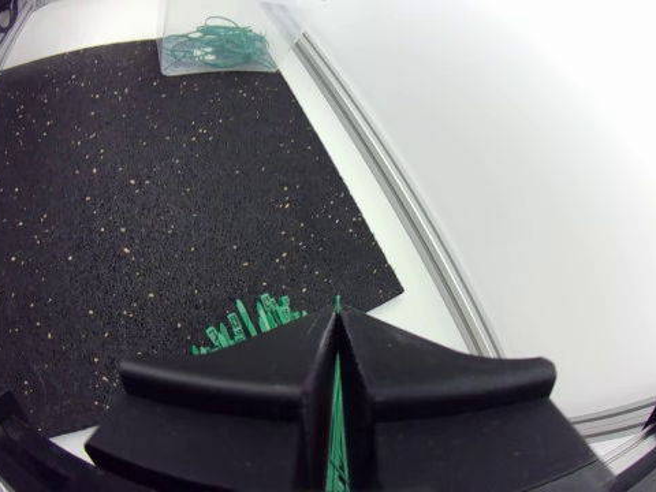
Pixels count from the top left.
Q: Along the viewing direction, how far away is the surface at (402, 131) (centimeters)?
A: ~52 cm
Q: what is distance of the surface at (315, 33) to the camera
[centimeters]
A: ~61 cm
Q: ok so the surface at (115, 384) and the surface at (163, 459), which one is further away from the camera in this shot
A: the surface at (115, 384)
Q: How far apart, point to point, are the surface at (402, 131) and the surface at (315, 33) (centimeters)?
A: ~36 cm
